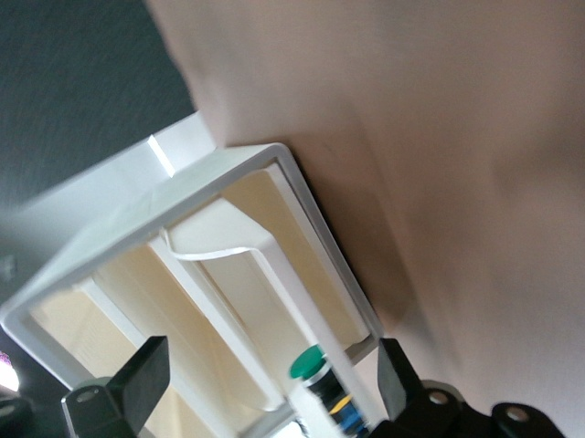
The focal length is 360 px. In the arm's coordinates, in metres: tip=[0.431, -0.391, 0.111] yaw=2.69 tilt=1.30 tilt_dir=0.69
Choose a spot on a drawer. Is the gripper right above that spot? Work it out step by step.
Drawer: pixel (293, 302)
Where the gripper would land: (457, 221)
Offset right in the picture: about -0.027 m
Offset up in the picture: about -0.070 m
Picture right, in the arm's axes = (cos(yaw), sin(yaw)) = (cos(2.69), sin(2.69)) = (-0.900, 0.436)
Picture up, in the arm's axes = (-sin(yaw), cos(yaw)) = (-0.436, -0.900)
Move = offset right * picture right + offset up * picture up = -0.027 * (-0.900, 0.436) + (-0.070) * (-0.436, -0.900) = (0.055, 0.051) m
Target = tip + move = (0.431, -0.391) + (0.055, 0.051) = (0.486, -0.340) m
Length of the move = sqrt(0.055^2 + 0.051^2) = 0.075 m
Lined up (within 0.02 m)? 0.075 >= 0.02, so no
